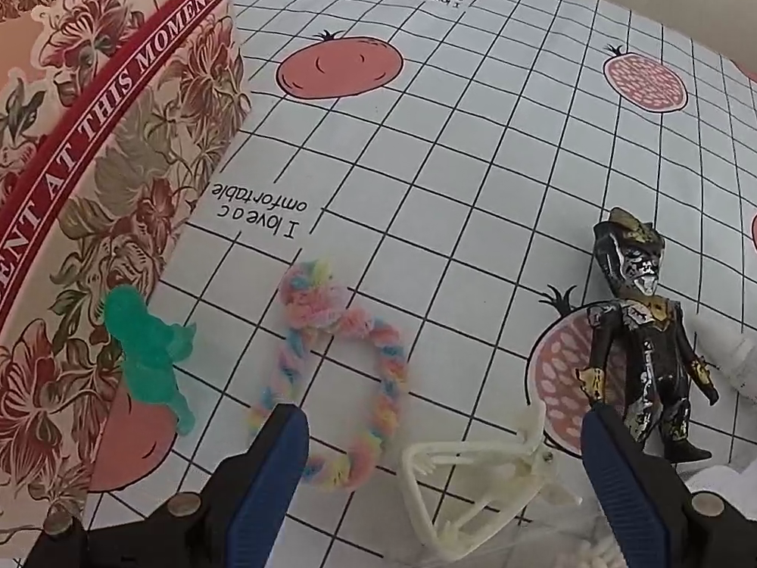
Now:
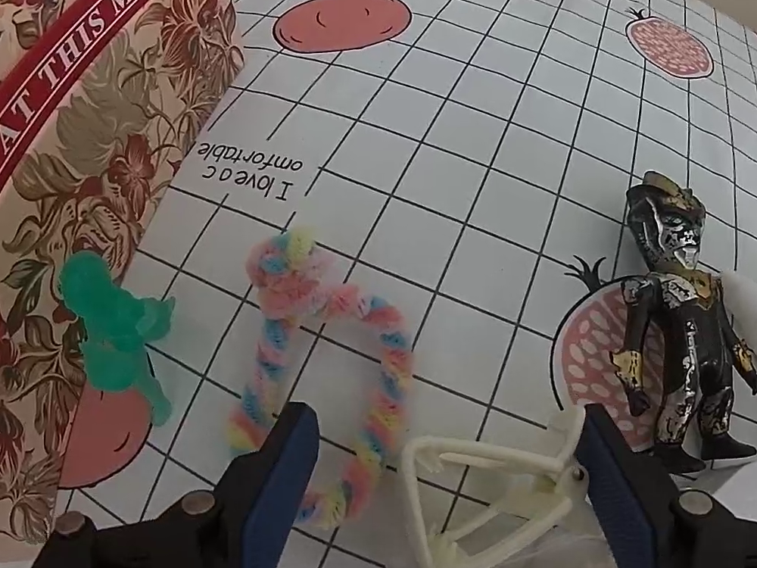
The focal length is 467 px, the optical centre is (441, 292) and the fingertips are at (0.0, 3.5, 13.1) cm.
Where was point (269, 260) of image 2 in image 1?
[299, 279]
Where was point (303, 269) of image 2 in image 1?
[322, 289]
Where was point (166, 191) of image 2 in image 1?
[184, 228]
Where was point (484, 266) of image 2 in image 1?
[466, 296]
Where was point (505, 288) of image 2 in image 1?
[485, 315]
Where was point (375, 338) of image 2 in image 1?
[377, 352]
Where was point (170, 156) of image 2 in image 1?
[188, 196]
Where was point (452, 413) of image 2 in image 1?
[440, 423]
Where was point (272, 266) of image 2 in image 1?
[300, 283]
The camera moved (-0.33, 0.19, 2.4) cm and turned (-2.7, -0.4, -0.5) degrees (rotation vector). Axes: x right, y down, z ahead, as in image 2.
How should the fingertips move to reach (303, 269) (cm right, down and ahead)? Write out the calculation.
In image 1: (322, 289)
Lens distortion: too large to triangulate
Depth by eye ≈ 14.1 cm
Right of the camera = (x - centre x) * depth / focal length = (303 - 441) * 14.1 / 467 = -4.2 cm
Down from the camera = (y - centre y) * depth / focal length = (269 - 292) * 14.1 / 467 = -0.7 cm
Offset = (right, down, depth) - fingertips = (-4.2, -0.7, 14.1) - (0.0, 3.5, 13.1) = (-4.2, -4.2, 1.0) cm
Between the fingers? no
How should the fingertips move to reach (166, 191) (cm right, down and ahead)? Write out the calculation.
In image 1: (184, 228)
Lens distortion: too large to triangulate
Depth by eye ≈ 16.1 cm
Right of the camera ≈ -11.1 cm
Down from the camera ≈ -4.0 cm
Offset = (right, down, depth) - fingertips = (-11.1, -4.0, 16.1) - (0.0, 3.5, 13.1) = (-11.1, -7.5, 3.0) cm
Between the fingers? no
